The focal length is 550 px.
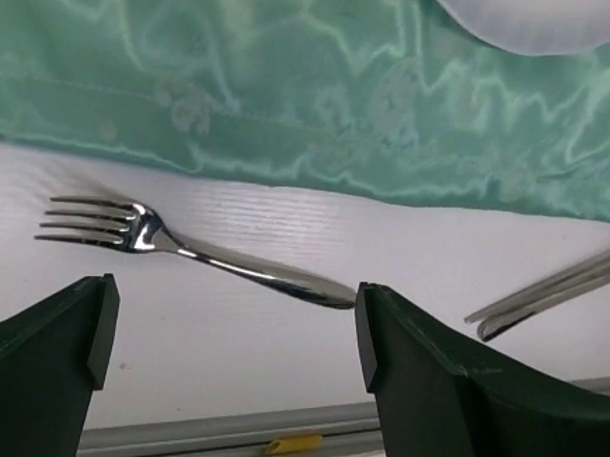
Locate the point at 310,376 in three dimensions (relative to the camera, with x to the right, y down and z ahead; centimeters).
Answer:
(0.3, 9.5, 35.7)

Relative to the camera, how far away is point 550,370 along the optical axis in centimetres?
47.1

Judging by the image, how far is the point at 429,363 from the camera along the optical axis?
0.316 feet

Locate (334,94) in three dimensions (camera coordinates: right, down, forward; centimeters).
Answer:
(1.3, -6.2, 25.9)

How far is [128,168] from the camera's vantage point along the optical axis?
24.3 centimetres

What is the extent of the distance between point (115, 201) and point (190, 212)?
3.7 cm

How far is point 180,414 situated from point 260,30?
0.738 ft

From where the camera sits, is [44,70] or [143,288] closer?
[44,70]

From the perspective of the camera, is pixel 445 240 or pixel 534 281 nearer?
pixel 445 240

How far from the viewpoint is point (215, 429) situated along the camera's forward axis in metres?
0.34

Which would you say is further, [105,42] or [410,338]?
[105,42]

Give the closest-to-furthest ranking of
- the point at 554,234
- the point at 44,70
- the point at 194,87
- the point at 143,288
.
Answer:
the point at 44,70, the point at 194,87, the point at 143,288, the point at 554,234

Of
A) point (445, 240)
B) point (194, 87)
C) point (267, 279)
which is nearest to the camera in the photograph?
point (194, 87)

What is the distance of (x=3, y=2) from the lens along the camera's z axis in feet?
0.62

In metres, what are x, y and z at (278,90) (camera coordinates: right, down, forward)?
(-0.012, -0.062, 0.248)

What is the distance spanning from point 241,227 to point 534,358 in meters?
0.29

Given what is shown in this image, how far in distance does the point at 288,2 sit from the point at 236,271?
0.445 feet

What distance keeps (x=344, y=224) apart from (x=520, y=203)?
11.8 centimetres

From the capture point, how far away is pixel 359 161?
283mm

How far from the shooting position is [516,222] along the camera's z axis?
0.37m

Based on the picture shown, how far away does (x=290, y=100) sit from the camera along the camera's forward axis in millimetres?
253

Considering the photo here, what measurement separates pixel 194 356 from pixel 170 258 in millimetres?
68

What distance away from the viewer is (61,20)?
20.1 cm
